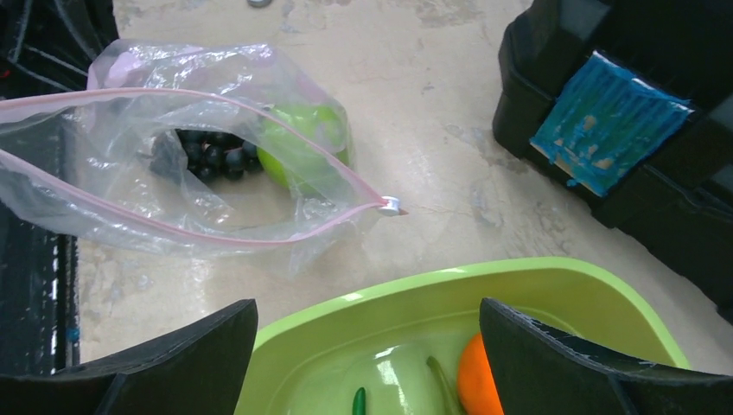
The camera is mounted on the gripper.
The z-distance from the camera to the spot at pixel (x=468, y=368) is 10 in.
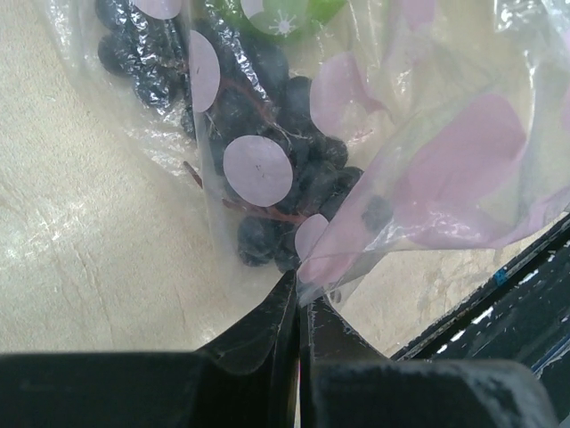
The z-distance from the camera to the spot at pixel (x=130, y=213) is 7 in.
